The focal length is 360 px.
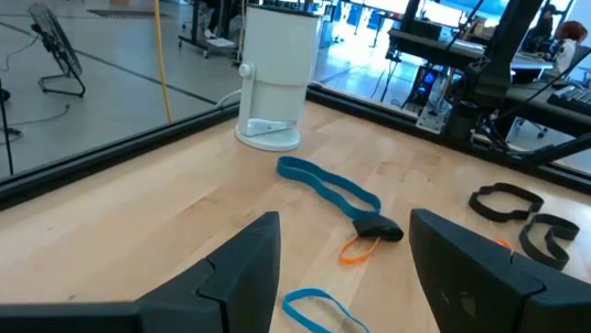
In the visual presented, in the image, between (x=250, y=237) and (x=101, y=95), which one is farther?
(x=101, y=95)

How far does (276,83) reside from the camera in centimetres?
48.5

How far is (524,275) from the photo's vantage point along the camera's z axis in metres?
0.063

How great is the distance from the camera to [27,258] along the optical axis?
28.5cm

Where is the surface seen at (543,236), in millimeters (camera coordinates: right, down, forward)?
(333, 94, 464)

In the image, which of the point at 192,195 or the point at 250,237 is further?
the point at 192,195

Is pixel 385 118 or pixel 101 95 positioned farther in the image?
pixel 101 95

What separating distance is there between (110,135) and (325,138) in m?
1.954

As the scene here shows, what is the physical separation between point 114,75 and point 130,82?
0.189 metres

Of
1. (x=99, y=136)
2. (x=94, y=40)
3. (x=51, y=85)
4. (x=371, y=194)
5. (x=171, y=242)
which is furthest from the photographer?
(x=94, y=40)

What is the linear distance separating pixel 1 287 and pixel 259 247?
0.276 m

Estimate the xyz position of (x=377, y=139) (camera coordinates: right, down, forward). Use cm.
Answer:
(15.6, -5.1, 66.8)

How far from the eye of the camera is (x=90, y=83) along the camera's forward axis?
2.844m

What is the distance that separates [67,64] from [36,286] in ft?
9.447

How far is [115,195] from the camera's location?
374mm

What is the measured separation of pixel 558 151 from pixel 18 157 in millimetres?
2211

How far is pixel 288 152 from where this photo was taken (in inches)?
21.34

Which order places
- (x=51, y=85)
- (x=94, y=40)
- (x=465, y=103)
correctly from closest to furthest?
1. (x=465, y=103)
2. (x=51, y=85)
3. (x=94, y=40)

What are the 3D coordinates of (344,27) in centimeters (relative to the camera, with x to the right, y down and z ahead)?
(53.8, -151.8, 383.2)

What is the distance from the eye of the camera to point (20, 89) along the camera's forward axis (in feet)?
8.182

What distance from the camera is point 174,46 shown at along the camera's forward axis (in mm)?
4080

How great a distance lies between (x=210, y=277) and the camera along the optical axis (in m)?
0.067
